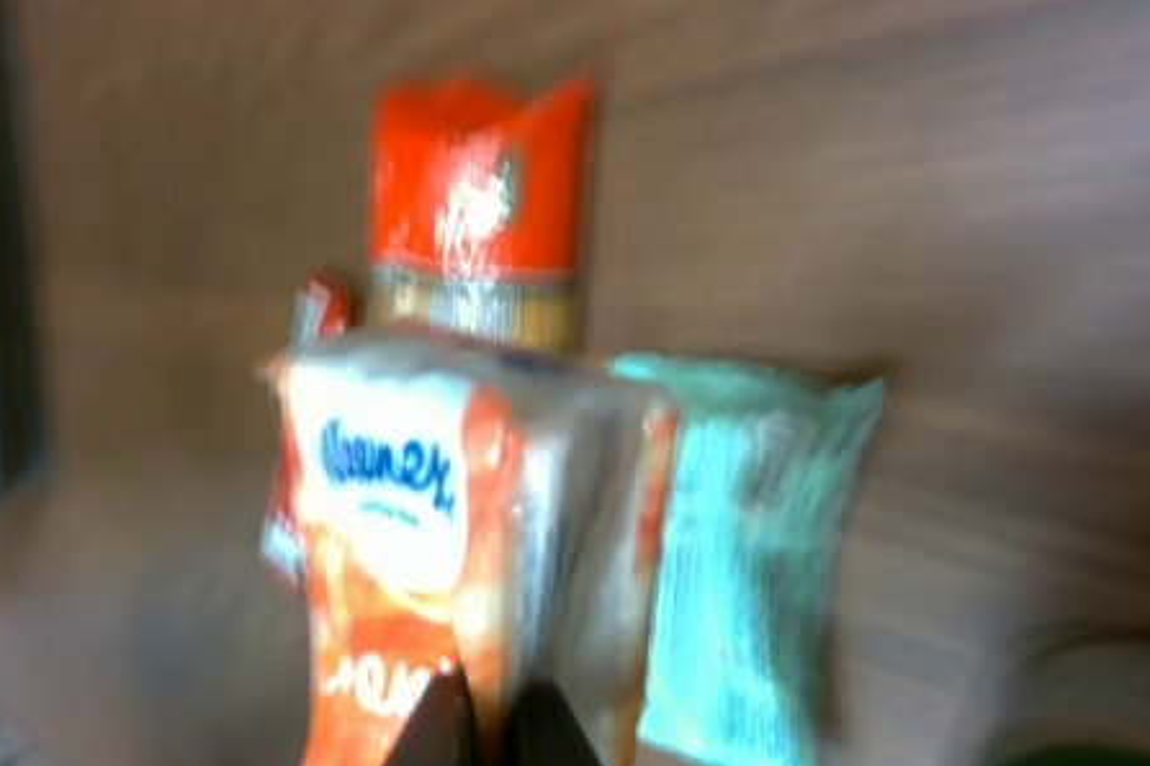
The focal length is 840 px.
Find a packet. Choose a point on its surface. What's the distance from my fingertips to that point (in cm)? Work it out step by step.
Where the fingertips would meet: at (503, 721), depth ≈ 9.5 cm
Packet: at (778, 427), depth ≈ 23.4 cm
Forward = object depth - fingertip depth = 23.4 - 9.5 = 13.9 cm
Right of the fingertips ≈ 7.7 cm
Down from the fingertips ≈ -3.1 cm
Total distance = sqrt(forward^2 + right^2 + down^2) = sqrt(13.9^2 + 7.7^2 + (-3.1)^2) = 16.2 cm
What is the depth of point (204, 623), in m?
0.488
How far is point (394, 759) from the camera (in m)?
0.072
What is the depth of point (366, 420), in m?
0.096
